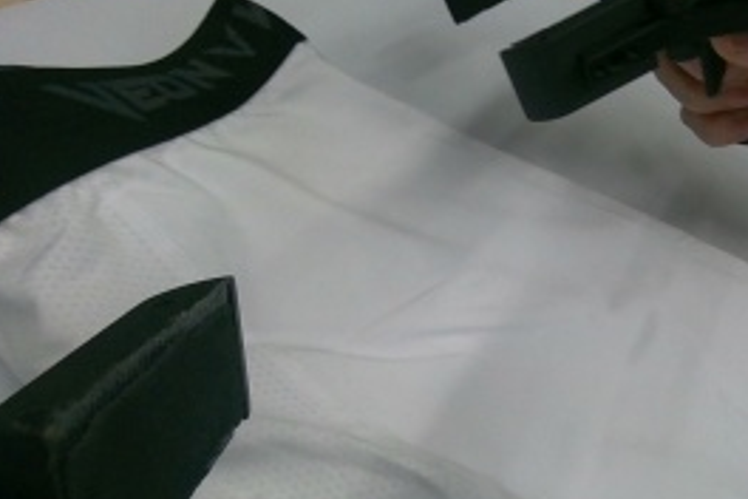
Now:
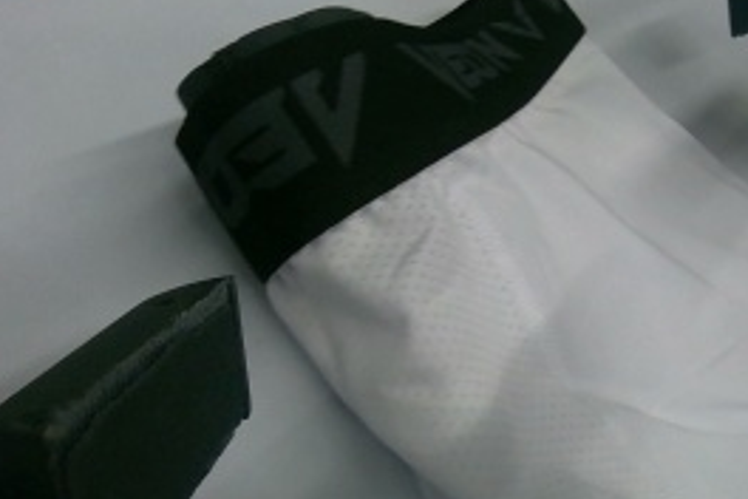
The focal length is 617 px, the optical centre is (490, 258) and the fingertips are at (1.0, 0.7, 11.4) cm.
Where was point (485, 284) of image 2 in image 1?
[142, 268]
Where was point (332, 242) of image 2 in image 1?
out of view
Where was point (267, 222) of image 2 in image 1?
out of view
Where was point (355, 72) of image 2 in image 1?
out of view
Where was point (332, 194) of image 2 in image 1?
out of view
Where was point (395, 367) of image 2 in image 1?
[38, 343]
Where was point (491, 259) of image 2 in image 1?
[150, 247]
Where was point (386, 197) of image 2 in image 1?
[23, 211]
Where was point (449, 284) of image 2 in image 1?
[86, 271]
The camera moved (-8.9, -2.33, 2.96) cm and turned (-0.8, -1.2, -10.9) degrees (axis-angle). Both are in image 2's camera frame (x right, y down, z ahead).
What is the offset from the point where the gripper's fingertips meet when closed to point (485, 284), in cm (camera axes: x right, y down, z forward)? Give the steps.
In image 1: (142, 268)
Lens distortion: small
With the camera's turn undone = (142, 268) rotated by (0.8, 1.2, 10.9) degrees = (164, 195)
Parallax in x = 164 - 485 = -321 px
Pixels from centre = 164 - 490 = -326 px
Depth = (focal length * move right - pixels from centre * move ahead) / parallax = (617 * (-8.9) - (-326) * 2.96) / (-321) = (-5491.3 - (-964.96)) / (-321) = -4526.34 / (-321) = 14.1 cm
Right of the camera = (x - centre x) * depth / focal length = (485 - 490) * 14.1 / 617 = -0.1 cm
Down from the camera = (y - centre y) * depth / focal length = (284 - 258) * 14.1 / 617 = 0.6 cm
Offset = (right, down, depth) - fingertips = (-0.1, 0.6, 14.1) - (1.0, 0.7, 11.4) = (-1.1, -0.1, 2.7) cm
Would the fingertips close on that exact spot? no
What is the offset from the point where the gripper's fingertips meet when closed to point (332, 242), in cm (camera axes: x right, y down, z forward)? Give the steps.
In image 1: out of view, so can't triangulate
Estimated depth ~ 12.1 cm
Right of the camera = (x - centre x) * depth / focal length = (332 - 490) * 12.1 / 617 = -3.1 cm
Down from the camera = (y - centre y) * depth / focal length = (242 - 258) * 12.1 / 617 = -0.3 cm
Offset = (right, down, depth) - fingertips = (-3.1, -0.3, 12.1) - (1.0, 0.7, 11.4) = (-4.1, -1.0, 0.7) cm
Would the fingertips close on that exact spot? maybe
